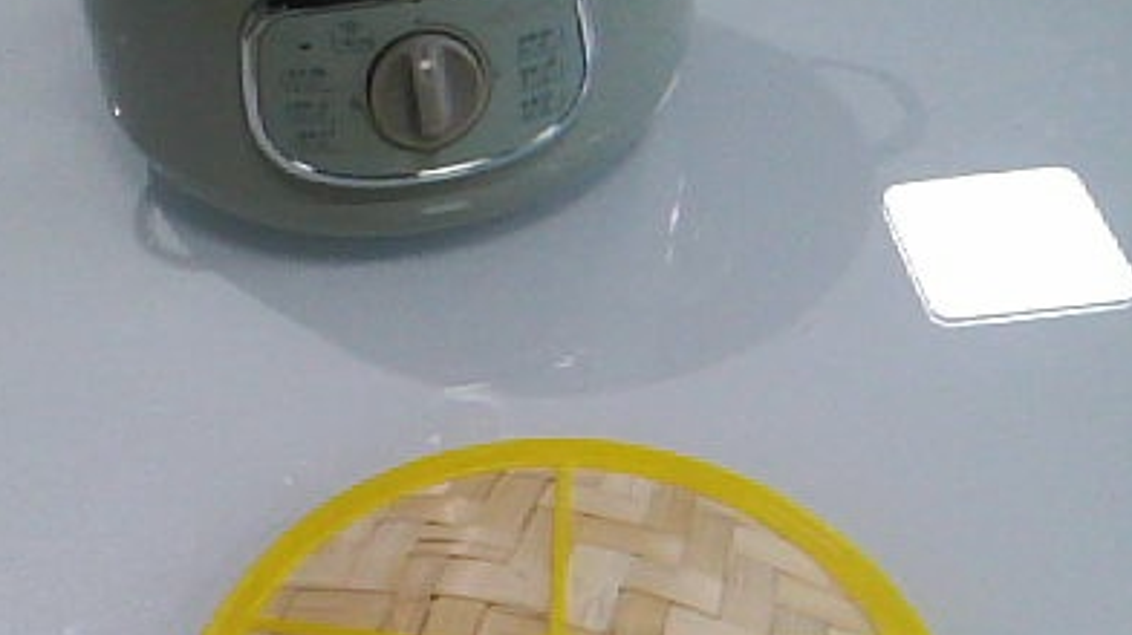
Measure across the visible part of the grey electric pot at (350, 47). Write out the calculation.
Physical size ~ 22.2 cm
Opposite edges: (96, 49), (682, 49)
Size in the image = 682 - 96 = 586 px
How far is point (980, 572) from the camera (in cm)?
44.1
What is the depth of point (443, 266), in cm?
55.5
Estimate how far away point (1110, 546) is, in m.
0.44
